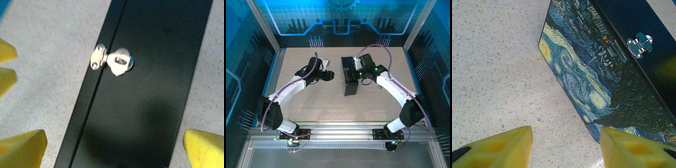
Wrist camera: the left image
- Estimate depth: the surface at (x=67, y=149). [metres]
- 0.118 metres.
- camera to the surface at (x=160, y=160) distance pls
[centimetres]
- 9.4 centimetres.
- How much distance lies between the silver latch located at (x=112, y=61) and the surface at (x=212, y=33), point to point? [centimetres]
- 25.2 centimetres.
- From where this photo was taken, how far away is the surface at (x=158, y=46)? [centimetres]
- 11.1 centimetres.
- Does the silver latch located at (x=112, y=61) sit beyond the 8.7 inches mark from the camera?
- No.
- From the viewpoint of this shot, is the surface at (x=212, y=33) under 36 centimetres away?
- Yes.
